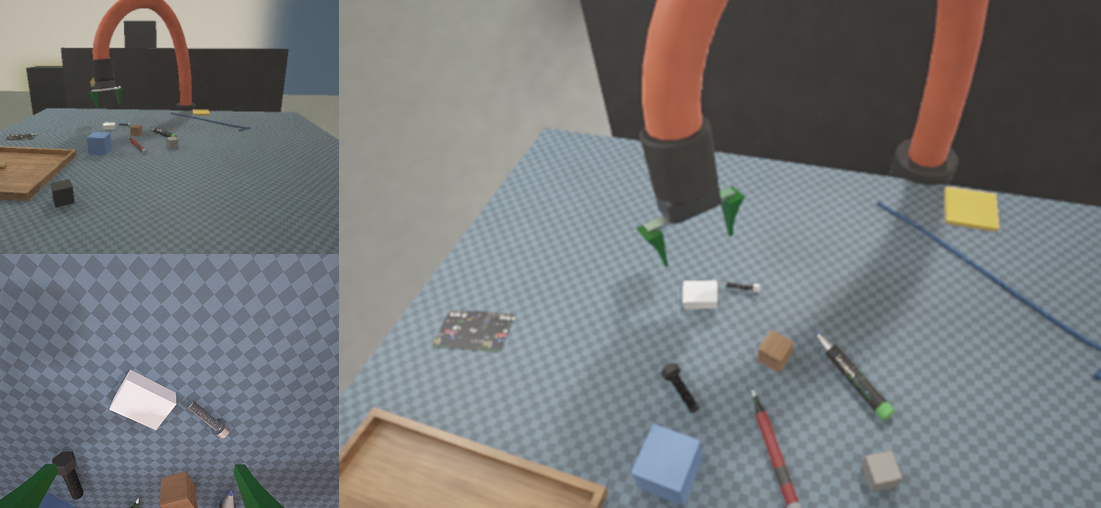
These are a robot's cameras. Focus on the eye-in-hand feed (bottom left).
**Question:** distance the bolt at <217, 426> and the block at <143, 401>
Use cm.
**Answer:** Roughly 6.6 centimetres.

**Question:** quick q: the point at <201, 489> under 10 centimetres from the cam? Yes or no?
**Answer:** No.

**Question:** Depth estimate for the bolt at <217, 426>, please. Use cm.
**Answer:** Roughly 16.7 centimetres.

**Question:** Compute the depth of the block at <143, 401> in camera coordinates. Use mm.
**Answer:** Roughly 147 millimetres.

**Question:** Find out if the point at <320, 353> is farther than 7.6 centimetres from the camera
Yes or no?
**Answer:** Yes.

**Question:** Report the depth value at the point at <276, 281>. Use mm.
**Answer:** Roughly 122 millimetres.

